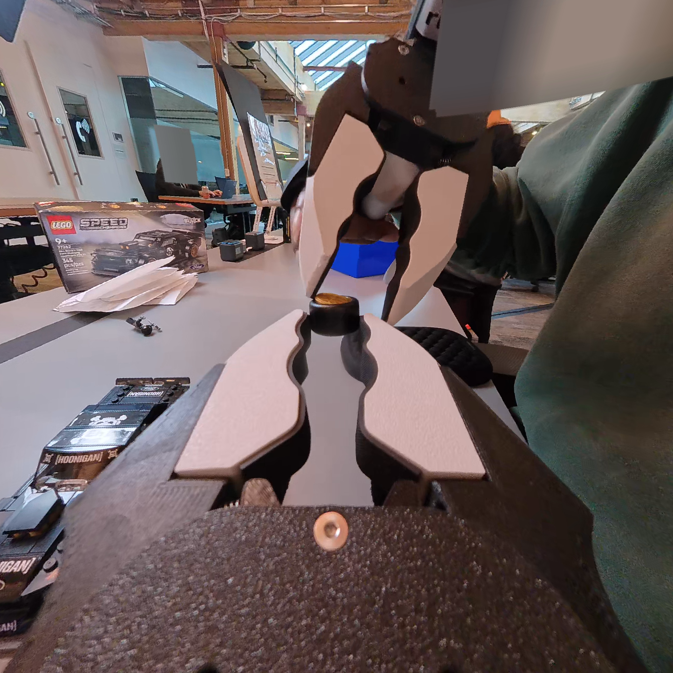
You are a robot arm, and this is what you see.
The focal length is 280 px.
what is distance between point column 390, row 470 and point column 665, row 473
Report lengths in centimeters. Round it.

17

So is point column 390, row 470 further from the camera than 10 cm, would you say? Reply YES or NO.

NO

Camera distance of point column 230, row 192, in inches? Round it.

136

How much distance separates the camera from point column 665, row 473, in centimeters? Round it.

14

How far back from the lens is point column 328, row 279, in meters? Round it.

0.73

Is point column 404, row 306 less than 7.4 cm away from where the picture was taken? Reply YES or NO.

NO

